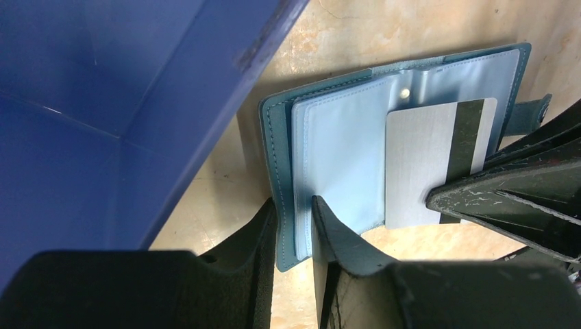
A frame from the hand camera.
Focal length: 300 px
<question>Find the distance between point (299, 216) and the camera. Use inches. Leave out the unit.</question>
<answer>5.9</answer>
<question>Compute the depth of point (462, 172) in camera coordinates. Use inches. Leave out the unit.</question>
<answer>6.6</answer>
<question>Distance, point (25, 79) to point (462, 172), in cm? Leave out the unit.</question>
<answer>19.7</answer>
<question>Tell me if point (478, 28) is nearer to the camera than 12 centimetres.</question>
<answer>no</answer>
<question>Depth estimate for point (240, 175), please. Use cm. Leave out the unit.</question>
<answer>13.7</answer>
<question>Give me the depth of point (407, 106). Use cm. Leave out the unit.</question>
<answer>14.8</answer>
